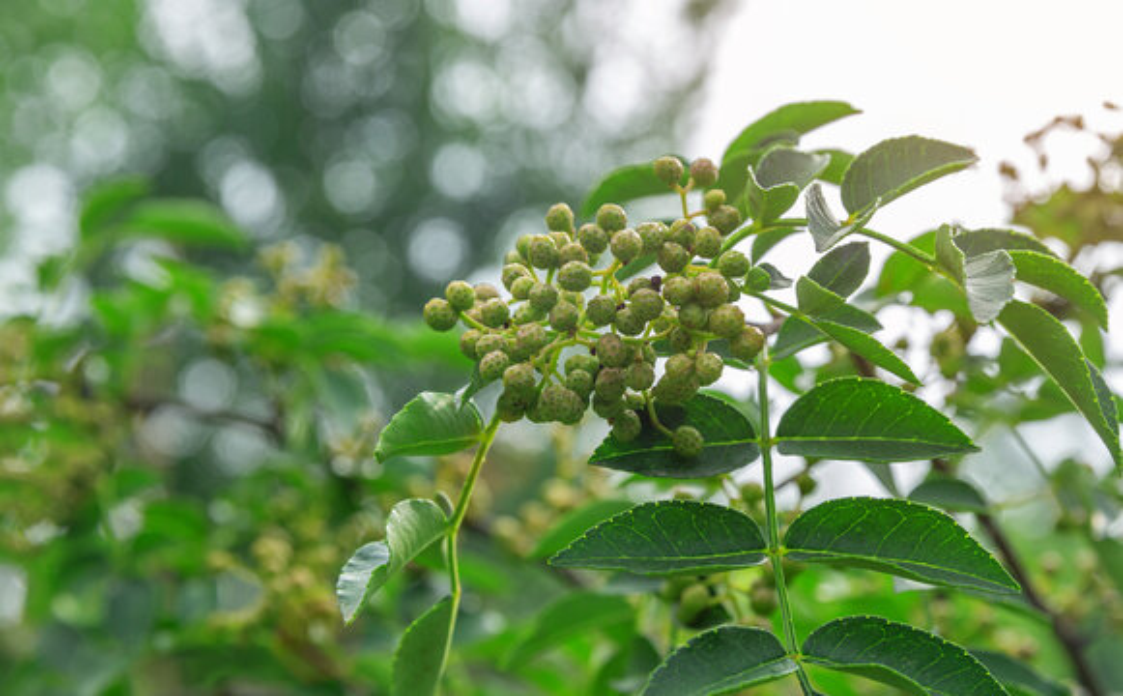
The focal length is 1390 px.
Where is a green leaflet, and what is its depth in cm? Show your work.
Position in the image: (895, 544)
Endpoints: (795, 521), (1017, 584)
Span in pixels = sqrt((1017 - 795)^2 + (584 - 521)^2) = 231 px
Actual span ≈ 4.0 cm
Depth = focal length * actual span / span in pixels = 1390 * 4.0 / 231 = 24.1 cm
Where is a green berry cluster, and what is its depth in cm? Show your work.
Position in the image: (609, 316)
Endpoints: (474, 358), (748, 265)
Span in pixels = sqrt((748 - 474)^2 + (358 - 265)^2) = 289 px
Actual span ≈ 5.3 cm
Depth = focal length * actual span / span in pixels = 1390 * 5.3 / 289 = 25.5 cm
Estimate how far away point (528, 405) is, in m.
0.25
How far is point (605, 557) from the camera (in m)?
0.24
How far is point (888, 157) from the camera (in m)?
0.26
